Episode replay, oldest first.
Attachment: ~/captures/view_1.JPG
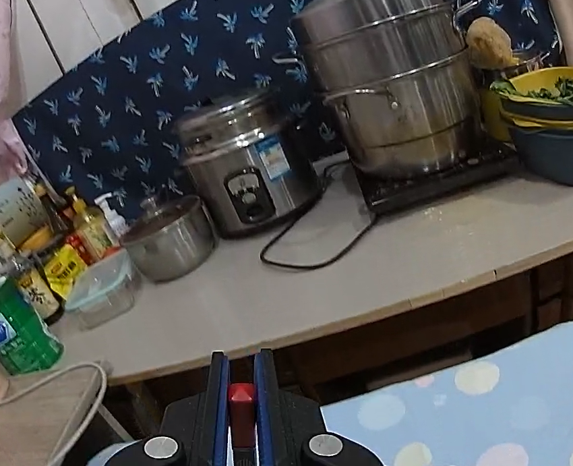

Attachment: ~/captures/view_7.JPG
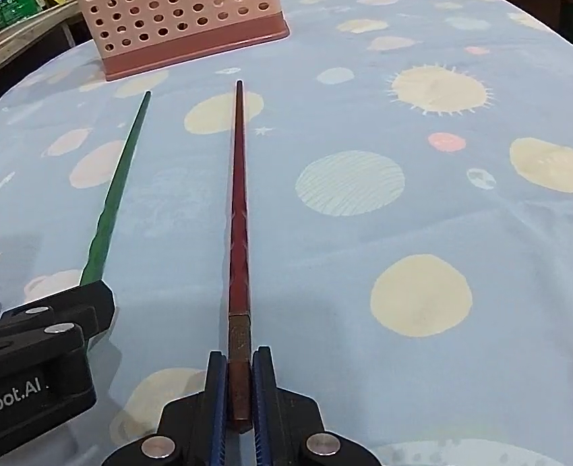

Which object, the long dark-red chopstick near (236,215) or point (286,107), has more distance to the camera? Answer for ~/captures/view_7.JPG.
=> Point (286,107)
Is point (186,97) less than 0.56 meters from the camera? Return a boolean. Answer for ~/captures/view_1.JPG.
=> False
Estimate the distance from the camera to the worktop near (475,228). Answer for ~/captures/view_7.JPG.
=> 0.154 meters
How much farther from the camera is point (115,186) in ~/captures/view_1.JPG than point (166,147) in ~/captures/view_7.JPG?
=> 0.882 meters
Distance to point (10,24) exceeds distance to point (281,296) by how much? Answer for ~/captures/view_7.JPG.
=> 0.522 meters
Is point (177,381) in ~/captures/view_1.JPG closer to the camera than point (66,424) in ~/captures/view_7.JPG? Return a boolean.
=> False
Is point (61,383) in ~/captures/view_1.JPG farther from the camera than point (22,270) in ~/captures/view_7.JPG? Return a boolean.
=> True
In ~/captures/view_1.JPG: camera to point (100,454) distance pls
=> 0.479 meters
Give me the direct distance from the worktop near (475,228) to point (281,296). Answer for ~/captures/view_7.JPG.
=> 0.081 meters
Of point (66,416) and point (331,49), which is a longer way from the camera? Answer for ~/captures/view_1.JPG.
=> Point (331,49)
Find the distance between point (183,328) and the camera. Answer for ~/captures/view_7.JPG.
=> 0.143 meters
